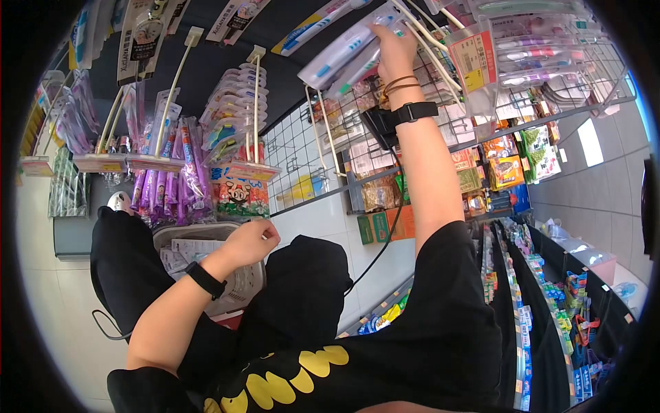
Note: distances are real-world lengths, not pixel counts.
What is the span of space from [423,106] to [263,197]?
1.772ft

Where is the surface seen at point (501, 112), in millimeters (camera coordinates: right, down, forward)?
(319, -181, 284)

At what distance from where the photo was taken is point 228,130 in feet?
1.14

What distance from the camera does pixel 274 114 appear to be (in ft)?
2.24

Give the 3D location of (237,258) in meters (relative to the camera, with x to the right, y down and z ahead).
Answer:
(-0.132, 0.070, 0.255)

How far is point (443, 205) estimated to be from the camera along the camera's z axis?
0.810 ft

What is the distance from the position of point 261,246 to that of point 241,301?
0.40 metres

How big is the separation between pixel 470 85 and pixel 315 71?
255mm

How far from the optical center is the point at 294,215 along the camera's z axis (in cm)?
176.6

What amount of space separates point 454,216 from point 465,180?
112.8 cm

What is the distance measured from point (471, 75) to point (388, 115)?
16.6 centimetres

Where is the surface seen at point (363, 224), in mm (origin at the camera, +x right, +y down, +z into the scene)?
(207, 140, 1587)

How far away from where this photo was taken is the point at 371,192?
1.55 meters

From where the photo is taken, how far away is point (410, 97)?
24.7cm

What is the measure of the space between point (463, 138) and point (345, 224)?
1252 millimetres

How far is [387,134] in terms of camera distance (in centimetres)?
29.6

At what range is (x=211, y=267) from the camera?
0.23 m

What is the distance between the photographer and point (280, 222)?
189.5 centimetres
